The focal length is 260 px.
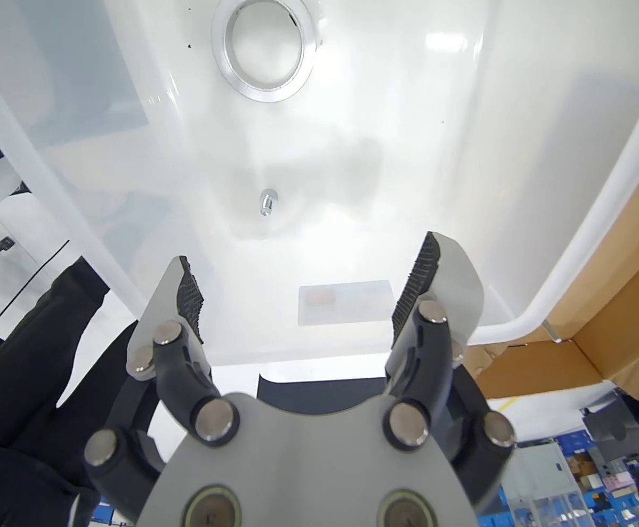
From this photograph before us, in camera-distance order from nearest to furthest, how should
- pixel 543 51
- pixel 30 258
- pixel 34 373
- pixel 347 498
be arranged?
pixel 347 498
pixel 543 51
pixel 34 373
pixel 30 258

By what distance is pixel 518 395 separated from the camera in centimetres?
30.4

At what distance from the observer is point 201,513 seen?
1.82 inches

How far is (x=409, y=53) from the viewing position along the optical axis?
0.127 m

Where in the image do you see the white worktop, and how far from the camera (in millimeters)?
[412,135], 158 millimeters

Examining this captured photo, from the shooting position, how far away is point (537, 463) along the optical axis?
4110mm

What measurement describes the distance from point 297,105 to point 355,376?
0.379 m

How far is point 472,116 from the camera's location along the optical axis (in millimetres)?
151

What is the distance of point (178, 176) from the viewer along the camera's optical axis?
170mm

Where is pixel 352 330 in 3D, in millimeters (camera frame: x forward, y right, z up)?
(152, 17, -39)

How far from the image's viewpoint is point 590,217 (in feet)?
0.304

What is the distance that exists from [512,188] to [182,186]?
246 millimetres

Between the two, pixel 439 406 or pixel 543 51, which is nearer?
pixel 439 406

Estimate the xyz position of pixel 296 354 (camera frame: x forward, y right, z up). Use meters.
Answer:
(0.147, -0.015, -0.052)

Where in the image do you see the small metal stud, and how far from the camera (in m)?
(268, 201), 0.180 m

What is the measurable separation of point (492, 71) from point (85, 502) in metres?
0.898

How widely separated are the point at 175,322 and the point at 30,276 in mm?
1865

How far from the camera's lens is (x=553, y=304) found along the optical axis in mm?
121

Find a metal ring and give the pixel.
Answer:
[263,55]

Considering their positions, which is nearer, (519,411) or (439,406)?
(439,406)
